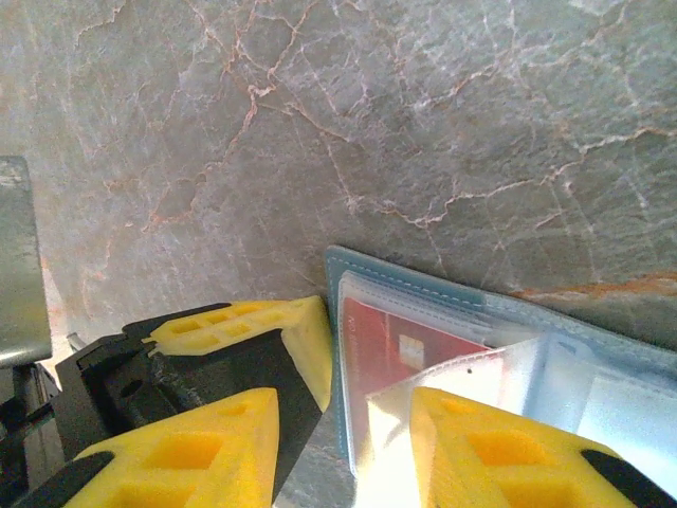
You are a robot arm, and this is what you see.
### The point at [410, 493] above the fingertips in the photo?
Nope

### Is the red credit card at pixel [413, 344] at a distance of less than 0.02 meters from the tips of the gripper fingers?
Nope

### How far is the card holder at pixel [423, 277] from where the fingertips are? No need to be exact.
0.05 meters

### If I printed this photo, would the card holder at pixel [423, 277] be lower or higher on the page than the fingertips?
Higher

